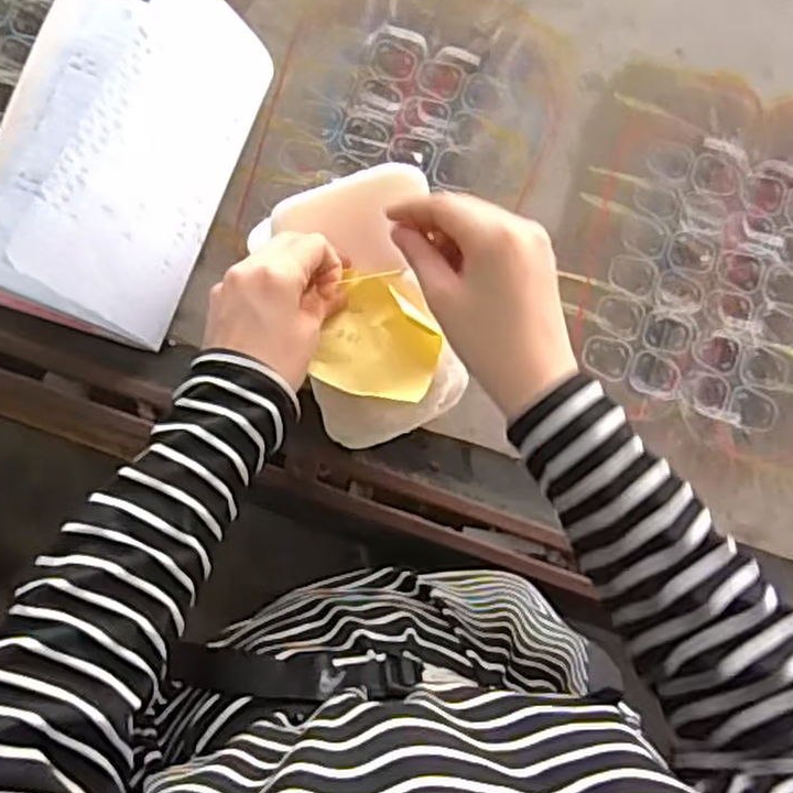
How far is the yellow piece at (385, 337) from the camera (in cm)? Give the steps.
Edge pixels: (404, 274), (356, 396)
True span ≈ 8.0 cm
Apparent span = √((404 − 356)² + (396 − 274)²) = 131 px
Focal length ≈ 820 px
Depth = focal length × true span / apparent span = 820 × 8.0 / 131 = 50.1 cm
